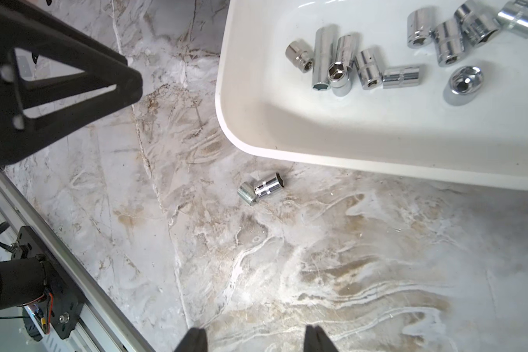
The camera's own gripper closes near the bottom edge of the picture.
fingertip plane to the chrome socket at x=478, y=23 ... 0.150 meters
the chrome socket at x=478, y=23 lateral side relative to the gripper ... right
